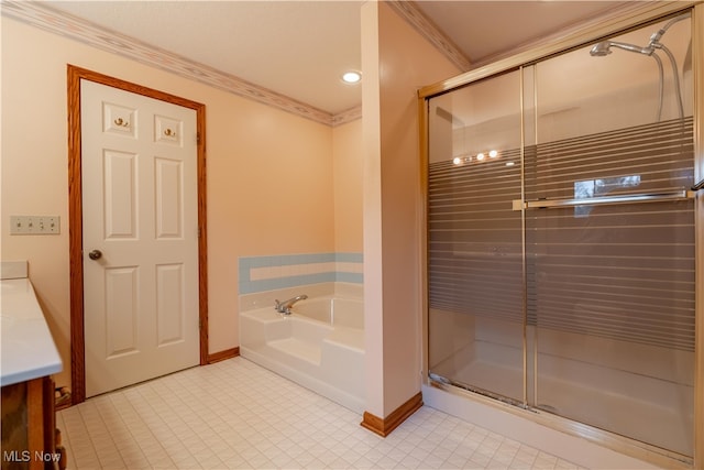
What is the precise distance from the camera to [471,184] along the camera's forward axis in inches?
67.2

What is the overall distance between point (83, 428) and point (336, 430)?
1276 millimetres

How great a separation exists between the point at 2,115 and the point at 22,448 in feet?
5.98

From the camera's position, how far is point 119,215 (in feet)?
6.40

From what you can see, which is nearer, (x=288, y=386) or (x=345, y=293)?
(x=288, y=386)

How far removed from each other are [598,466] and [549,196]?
3.79ft

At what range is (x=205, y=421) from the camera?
163cm

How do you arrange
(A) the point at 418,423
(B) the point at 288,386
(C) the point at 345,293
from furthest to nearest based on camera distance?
(C) the point at 345,293 > (B) the point at 288,386 > (A) the point at 418,423

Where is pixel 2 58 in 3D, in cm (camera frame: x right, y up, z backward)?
(-179, 90, -158)

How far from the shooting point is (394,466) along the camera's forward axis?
51.7 inches

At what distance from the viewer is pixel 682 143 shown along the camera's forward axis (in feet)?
3.88

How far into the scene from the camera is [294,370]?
206cm

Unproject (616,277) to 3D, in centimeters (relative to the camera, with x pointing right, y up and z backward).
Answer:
(114, -18, -133)

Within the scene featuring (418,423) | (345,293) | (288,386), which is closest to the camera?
(418,423)

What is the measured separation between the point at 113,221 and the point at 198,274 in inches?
24.8

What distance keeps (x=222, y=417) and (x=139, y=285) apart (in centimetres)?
103

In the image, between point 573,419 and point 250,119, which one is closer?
point 573,419

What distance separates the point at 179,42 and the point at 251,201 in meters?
1.18

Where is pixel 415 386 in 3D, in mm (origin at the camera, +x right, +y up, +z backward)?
(362, -869, -1771)

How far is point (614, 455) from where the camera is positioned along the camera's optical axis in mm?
1247

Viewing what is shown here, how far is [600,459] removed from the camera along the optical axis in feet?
4.17

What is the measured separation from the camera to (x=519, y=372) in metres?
1.69

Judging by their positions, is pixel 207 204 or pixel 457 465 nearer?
pixel 457 465
